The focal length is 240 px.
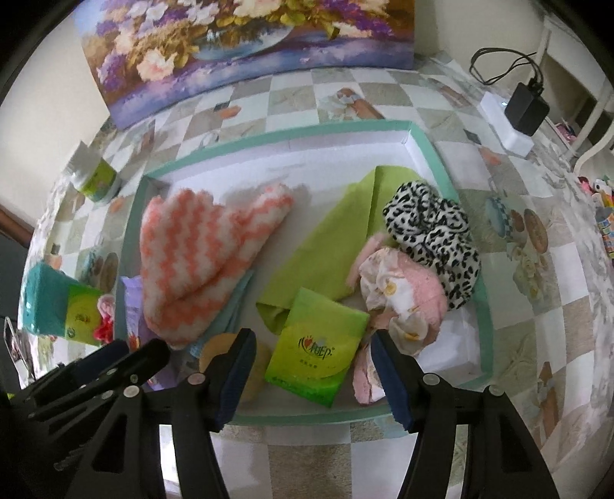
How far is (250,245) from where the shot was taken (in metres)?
0.157

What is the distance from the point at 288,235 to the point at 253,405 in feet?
0.435

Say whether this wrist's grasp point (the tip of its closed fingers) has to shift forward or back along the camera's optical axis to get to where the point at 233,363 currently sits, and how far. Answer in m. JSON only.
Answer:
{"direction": "back", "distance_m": 0.044}

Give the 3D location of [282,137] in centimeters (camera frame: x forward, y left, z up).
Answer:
(19.3, 2.6, 12.3)

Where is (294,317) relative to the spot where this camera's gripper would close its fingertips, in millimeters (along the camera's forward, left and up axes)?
(10, 11, 8)

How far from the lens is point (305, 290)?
143mm

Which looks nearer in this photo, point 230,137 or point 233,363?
point 233,363

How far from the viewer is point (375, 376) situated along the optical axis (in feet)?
0.394

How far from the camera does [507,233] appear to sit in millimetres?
167

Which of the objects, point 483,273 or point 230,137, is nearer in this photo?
point 483,273

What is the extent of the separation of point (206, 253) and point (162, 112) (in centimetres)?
38.1

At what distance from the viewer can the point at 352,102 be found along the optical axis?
0.231 meters

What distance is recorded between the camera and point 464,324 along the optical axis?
14.6cm

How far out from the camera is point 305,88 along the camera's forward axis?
25.1 cm

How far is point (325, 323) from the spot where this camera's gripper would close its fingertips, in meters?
0.011

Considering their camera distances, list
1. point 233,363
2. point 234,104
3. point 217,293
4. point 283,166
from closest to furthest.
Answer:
point 233,363, point 217,293, point 283,166, point 234,104

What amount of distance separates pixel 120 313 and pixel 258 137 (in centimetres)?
20.3

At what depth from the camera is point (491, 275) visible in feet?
0.518

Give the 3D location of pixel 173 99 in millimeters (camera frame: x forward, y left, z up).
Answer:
(290, 251, 312)

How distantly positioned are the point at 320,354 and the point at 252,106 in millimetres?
302

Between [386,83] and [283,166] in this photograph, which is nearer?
[283,166]

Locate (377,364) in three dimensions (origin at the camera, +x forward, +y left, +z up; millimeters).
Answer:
(99, -30, -43)

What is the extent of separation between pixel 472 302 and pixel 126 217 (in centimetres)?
36.6

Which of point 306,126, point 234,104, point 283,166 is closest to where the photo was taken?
point 306,126

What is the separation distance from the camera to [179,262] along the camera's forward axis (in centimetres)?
12.9

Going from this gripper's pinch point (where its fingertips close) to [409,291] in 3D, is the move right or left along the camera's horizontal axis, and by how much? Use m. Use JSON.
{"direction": "right", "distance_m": 0.051}

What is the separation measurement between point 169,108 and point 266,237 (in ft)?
1.230
